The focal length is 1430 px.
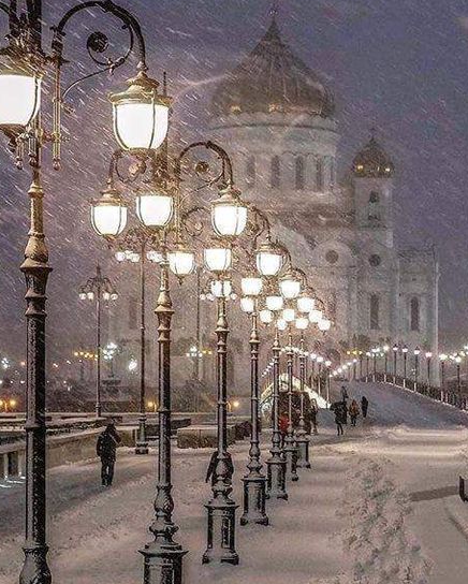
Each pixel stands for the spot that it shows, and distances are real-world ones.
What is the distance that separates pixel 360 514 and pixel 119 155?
1135cm

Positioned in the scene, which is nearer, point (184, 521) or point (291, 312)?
point (184, 521)

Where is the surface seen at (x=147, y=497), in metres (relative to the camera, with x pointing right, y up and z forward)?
(-1.80, -4.28, 29.53)

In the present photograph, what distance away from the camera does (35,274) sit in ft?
31.8

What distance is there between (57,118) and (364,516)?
15.2 m

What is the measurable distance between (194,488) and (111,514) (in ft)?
20.2

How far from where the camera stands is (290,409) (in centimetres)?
3380

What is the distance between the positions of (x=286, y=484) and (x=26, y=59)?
25884 mm

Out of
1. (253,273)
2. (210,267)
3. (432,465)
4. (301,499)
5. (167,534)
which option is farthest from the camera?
(432,465)

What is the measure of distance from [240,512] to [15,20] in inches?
703

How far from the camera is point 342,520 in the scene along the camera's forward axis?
79.9 ft

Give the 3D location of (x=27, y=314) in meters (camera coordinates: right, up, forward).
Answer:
(-1.38, -0.15, 9.55)

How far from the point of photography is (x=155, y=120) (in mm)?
10692

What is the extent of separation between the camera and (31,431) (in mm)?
9576

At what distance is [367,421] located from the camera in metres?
74.5

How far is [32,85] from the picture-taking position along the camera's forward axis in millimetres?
9121

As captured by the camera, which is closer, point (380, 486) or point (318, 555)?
point (318, 555)

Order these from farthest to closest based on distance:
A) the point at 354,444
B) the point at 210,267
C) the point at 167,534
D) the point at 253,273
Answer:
the point at 354,444 > the point at 253,273 > the point at 210,267 > the point at 167,534

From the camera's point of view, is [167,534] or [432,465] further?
[432,465]

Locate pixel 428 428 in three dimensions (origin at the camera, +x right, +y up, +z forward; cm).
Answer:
(923, -648, 6724)

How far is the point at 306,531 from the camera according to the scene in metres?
22.6

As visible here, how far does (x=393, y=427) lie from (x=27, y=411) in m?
59.6

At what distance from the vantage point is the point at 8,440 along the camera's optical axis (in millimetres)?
39890
